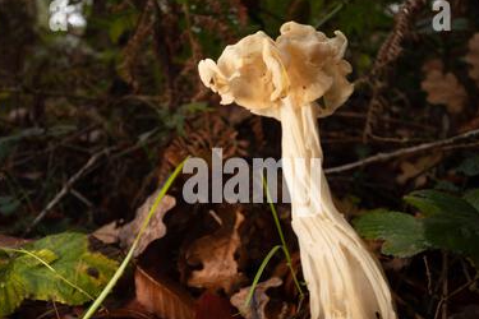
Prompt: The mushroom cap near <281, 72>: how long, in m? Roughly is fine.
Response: around 0.05m

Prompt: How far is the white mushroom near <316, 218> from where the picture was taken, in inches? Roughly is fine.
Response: around 9in

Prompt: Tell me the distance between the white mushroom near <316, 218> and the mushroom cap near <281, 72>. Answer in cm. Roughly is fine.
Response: around 6cm

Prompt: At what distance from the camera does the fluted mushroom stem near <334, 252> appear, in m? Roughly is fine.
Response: around 0.24m

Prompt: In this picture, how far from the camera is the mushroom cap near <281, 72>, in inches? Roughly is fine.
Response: around 9in

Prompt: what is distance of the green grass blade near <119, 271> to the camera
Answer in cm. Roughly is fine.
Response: around 23cm

